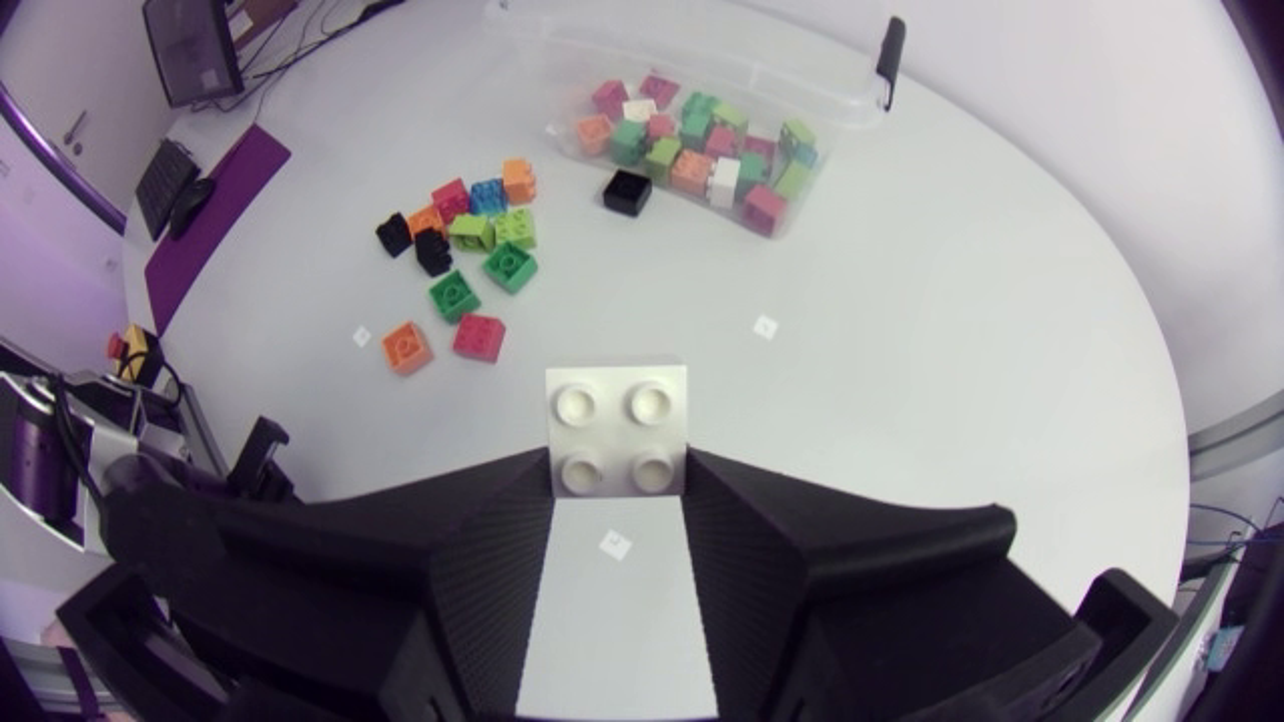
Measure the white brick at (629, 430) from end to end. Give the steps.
Actual span ≈ 3.0 cm
Edges: (547, 433), (686, 429)
Apparent span = √((686 − 547)² + (433 − 429)²) = 139 px
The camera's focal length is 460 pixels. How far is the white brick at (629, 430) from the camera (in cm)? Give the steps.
Distance from the camera = focal length × actual span / apparent span = 460 × 3.0 / 139 = 9.9 cm
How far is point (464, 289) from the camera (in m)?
0.363
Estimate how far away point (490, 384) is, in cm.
34.0
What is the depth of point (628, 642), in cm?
26.3
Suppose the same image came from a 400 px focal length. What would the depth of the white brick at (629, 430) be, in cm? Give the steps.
Distance from the camera = focal length × actual span / apparent span = 400 × 3.0 / 139 = 8.6 cm
